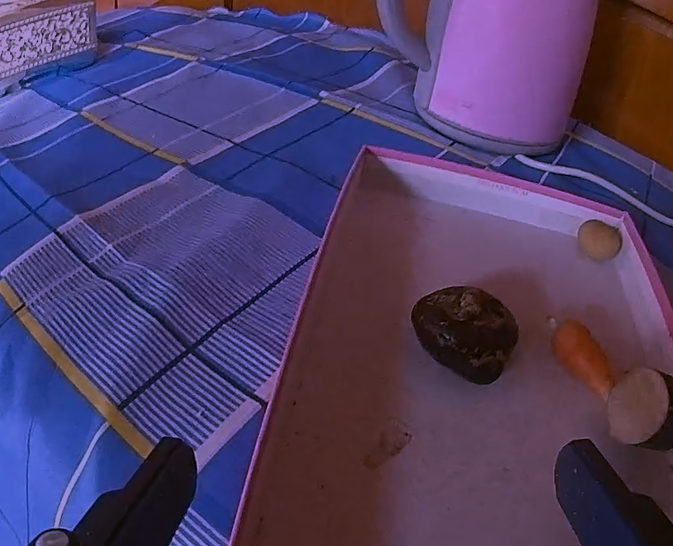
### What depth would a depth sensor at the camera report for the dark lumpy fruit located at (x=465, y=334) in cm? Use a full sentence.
From the lens, the dark lumpy fruit located at (x=465, y=334) is about 19.5 cm away.

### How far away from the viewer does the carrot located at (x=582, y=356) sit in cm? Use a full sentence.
Relative to the camera, the carrot located at (x=582, y=356) sits at a depth of 20.3 cm.

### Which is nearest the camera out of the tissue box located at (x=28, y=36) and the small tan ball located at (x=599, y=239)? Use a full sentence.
Weighing the tissue box located at (x=28, y=36) against the small tan ball located at (x=599, y=239) for camera distance, the nearer is the small tan ball.

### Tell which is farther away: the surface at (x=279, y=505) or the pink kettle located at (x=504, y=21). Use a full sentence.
Given the surface at (x=279, y=505) and the pink kettle located at (x=504, y=21), the farther one from the lens is the pink kettle located at (x=504, y=21).

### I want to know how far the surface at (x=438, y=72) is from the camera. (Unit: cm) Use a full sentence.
Relative to the camera, the surface at (x=438, y=72) sits at a depth of 36.9 cm.

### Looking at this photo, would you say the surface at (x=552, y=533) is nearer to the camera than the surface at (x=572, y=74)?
Yep

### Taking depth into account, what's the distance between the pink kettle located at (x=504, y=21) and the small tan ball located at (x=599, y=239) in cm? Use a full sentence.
The vector from the pink kettle located at (x=504, y=21) to the small tan ball located at (x=599, y=239) has a length of 18.1 cm.

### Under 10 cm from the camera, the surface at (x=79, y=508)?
Nope

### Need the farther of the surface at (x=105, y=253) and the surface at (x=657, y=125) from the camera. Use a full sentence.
As for the surface at (x=105, y=253) and the surface at (x=657, y=125), the farther away is the surface at (x=657, y=125).

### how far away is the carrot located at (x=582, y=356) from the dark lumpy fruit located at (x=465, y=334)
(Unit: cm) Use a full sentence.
The actual distance between the dark lumpy fruit located at (x=465, y=334) and the carrot located at (x=582, y=356) is close to 6.4 cm.

